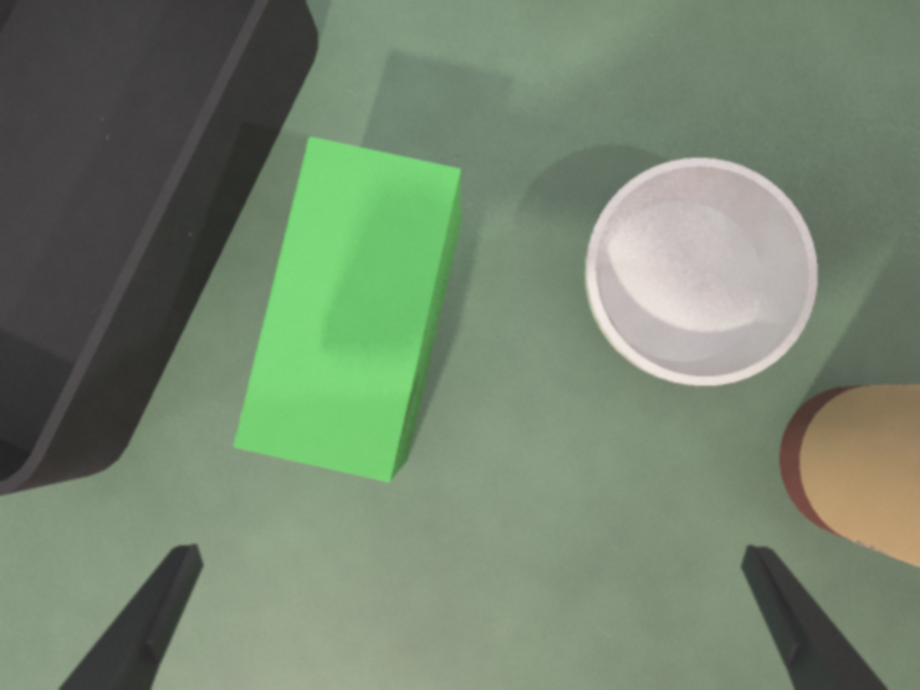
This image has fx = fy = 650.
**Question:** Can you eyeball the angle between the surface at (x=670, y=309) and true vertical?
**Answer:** Approximately 90°

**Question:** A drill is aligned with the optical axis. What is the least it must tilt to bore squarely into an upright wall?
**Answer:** Approximately 86°

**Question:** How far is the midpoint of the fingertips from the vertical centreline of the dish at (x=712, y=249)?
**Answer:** Approximately 108mm

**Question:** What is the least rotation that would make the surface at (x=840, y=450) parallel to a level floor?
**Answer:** Approximately 90°

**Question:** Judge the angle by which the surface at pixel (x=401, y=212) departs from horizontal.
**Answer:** Approximately 0°

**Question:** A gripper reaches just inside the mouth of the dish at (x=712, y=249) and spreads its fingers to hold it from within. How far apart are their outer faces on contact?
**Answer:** Approximately 72mm

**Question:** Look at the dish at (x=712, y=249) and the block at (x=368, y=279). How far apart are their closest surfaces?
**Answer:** Approximately 46mm

